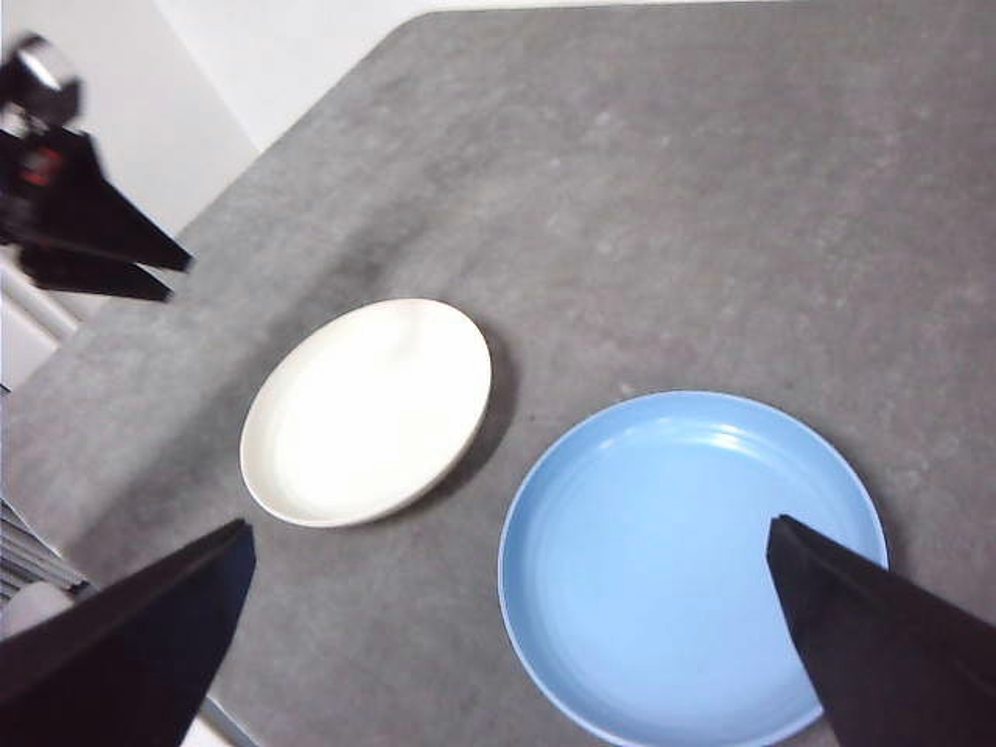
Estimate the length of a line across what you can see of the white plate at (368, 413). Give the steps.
Physical size ≈ 19.8 cm
Edge pixels: (269, 512), (465, 316)
Size in the image = √((465 − 269)² + (512 − 316)²) = 277 px
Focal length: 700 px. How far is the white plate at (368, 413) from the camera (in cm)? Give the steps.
Distance from the camera = focal length × physical size / size in the image = 700 × 19.8 / 277 = 50.0 cm
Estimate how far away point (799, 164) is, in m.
0.551
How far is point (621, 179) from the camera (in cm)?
61.2
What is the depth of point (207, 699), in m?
0.438
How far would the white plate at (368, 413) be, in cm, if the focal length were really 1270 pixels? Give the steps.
Distance from the camera = focal length × physical size / size in the image = 1270 × 19.8 / 277 = 90.8 cm
